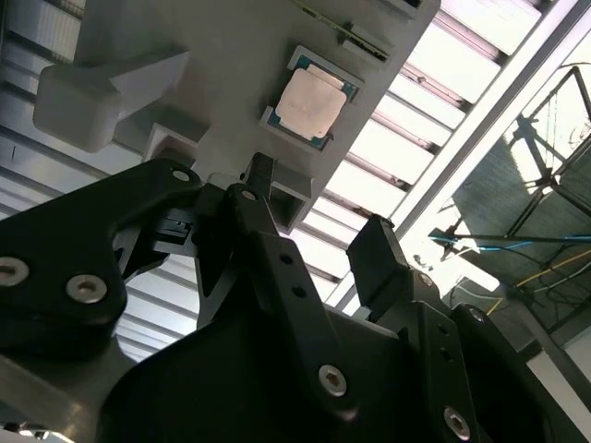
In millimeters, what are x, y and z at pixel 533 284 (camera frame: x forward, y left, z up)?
(1406, -930, -253)

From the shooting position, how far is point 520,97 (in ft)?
0.924

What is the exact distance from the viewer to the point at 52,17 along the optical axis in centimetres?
26.2

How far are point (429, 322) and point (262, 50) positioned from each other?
0.773 feet

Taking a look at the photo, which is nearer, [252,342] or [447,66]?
[252,342]

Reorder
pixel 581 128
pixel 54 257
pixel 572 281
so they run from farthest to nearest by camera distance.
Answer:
pixel 572 281 → pixel 581 128 → pixel 54 257

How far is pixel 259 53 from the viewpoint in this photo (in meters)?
0.266

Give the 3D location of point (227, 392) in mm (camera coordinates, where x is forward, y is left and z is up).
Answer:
(60, 11, -29)

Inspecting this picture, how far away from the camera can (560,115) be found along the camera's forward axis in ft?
3.603

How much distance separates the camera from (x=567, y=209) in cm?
124.1

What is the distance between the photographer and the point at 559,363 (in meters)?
1.137

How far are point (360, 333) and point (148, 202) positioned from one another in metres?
0.060

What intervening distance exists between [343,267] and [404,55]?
0.199 meters

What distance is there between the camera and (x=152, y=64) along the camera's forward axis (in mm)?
208

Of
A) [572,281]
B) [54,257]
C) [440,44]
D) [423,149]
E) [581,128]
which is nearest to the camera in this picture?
[54,257]

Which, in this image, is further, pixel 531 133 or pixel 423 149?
pixel 531 133

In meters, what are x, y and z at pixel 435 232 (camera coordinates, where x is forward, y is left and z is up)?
(1.303, -0.505, -0.044)

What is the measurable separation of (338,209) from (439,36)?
15.8cm

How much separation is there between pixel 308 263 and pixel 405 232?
9.8cm

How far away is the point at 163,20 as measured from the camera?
0.257 meters

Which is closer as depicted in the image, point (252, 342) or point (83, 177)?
point (252, 342)

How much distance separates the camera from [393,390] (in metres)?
0.075

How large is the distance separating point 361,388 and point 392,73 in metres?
0.255
